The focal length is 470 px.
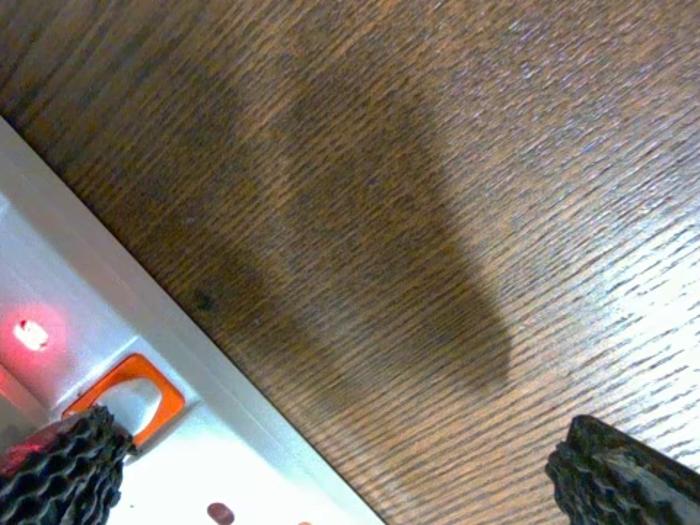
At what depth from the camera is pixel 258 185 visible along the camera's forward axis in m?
0.101

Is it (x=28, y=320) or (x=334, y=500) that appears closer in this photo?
(x=28, y=320)

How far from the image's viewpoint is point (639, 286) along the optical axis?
10.1 centimetres

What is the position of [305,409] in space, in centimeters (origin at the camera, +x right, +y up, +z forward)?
(-1.1, -3.7, 11.9)

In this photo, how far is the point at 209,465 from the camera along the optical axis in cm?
10.0

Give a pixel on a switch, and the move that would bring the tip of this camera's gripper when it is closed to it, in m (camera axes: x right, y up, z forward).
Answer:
(121,401), offset (-0.045, 0.006, 0.000)

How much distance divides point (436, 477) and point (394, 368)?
0.034 meters

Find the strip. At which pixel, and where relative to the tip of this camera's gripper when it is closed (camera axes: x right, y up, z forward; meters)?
(10, 277), offset (-0.064, 0.032, -0.005)

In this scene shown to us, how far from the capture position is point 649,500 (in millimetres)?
69

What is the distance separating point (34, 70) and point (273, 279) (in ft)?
0.219

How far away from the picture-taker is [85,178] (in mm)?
104

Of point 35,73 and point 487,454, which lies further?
point 487,454

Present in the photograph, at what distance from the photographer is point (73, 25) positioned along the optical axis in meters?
0.094

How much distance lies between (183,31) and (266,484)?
0.097 metres

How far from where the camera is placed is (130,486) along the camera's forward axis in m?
0.101

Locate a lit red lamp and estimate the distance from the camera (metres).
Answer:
(29, 334), 0.091 metres

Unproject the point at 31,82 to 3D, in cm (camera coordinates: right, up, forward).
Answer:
(-6.8, 3.8, 9.8)

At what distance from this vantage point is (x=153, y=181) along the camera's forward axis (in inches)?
4.06

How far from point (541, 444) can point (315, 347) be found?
0.060m
